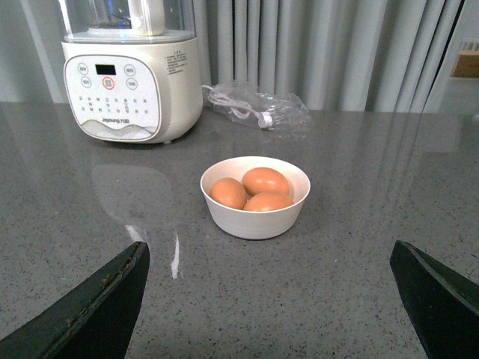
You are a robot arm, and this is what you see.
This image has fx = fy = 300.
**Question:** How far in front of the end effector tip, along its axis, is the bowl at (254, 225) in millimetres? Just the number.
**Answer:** 154

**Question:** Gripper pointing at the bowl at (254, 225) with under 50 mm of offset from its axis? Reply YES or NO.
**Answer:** NO.

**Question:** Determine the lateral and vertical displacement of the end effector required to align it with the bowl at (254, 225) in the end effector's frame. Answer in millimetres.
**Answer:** 6 to the right and 110 down

